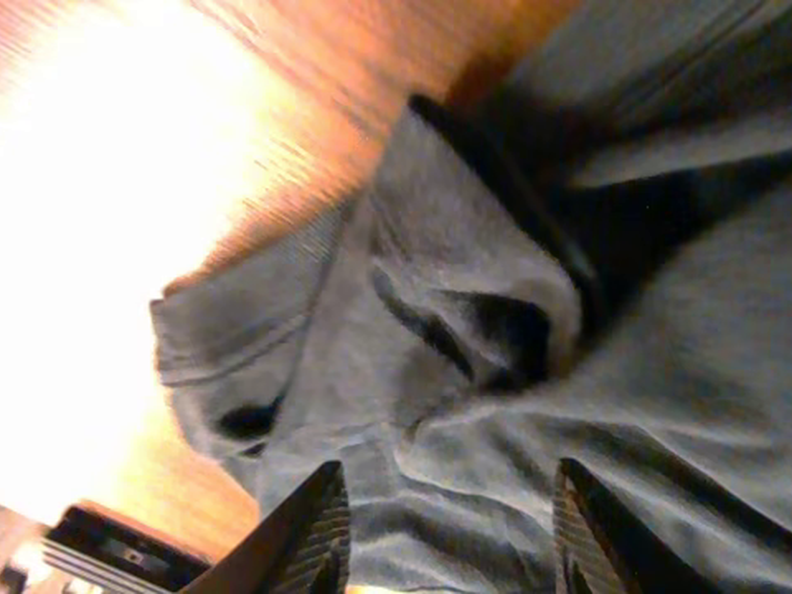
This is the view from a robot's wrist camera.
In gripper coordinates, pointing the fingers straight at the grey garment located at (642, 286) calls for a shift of 38 mm right and 28 mm up.
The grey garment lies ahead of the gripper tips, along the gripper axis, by 26 mm.
